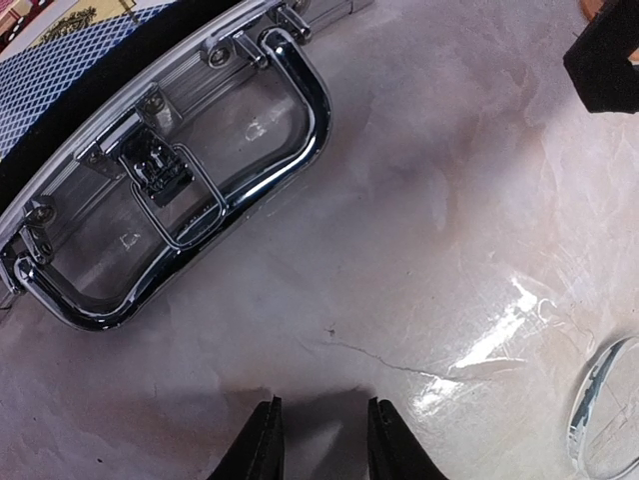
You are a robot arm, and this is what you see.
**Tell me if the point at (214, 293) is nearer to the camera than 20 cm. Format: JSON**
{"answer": true}

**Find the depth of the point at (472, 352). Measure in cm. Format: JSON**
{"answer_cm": 9.9}

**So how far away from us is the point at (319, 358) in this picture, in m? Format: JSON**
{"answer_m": 0.099}

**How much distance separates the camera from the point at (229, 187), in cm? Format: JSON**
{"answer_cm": 9.5}

